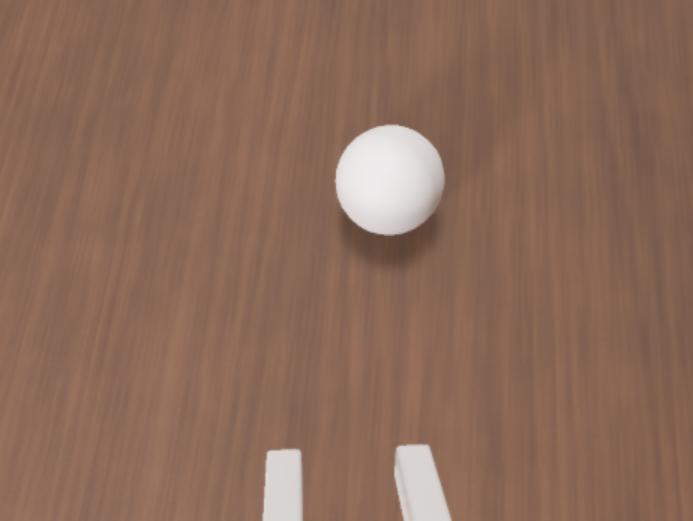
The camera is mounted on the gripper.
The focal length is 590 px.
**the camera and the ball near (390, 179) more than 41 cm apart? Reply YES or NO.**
NO

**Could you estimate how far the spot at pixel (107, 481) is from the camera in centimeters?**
20.8

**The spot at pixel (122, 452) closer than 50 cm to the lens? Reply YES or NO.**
YES

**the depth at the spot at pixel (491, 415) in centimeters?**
21.3

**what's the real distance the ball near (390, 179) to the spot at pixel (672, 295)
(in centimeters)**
11.6

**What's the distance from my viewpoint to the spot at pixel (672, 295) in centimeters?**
22.6

